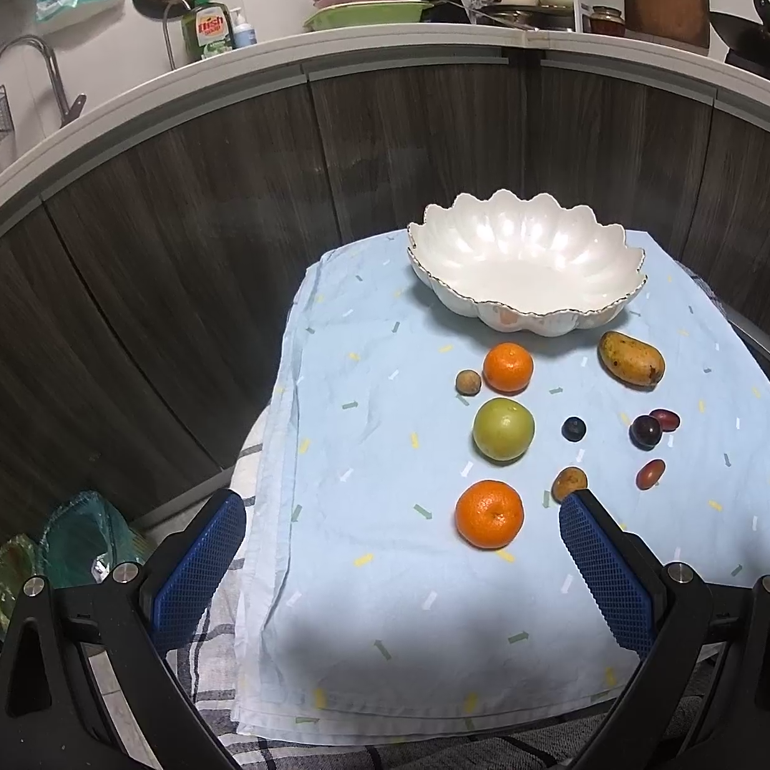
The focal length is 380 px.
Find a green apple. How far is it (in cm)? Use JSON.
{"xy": [501, 425], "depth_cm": 27.1}
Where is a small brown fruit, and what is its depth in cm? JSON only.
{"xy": [571, 478], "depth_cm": 25.3}
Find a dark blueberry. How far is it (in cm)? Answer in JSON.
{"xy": [644, 430], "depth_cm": 27.4}
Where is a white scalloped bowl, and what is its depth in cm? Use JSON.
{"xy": [540, 267], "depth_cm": 45.9}
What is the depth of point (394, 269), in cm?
48.6
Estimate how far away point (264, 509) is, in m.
0.279
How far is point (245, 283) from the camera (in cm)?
54.4
